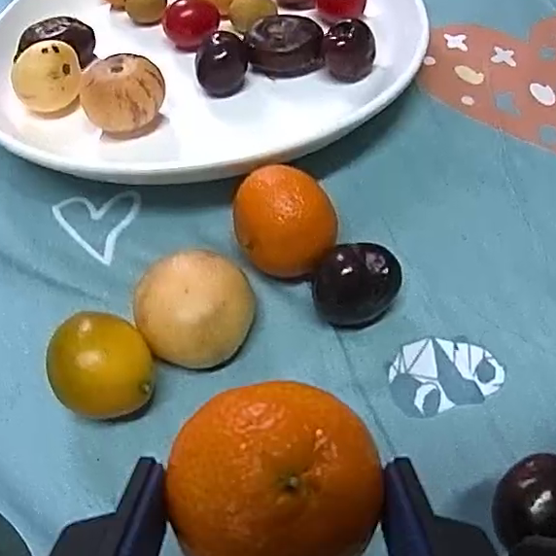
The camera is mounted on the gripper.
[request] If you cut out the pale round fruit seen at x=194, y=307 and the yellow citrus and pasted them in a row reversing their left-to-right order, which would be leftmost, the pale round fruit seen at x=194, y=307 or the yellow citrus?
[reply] the pale round fruit
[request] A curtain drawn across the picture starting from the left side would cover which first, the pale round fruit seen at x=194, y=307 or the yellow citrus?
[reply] the yellow citrus
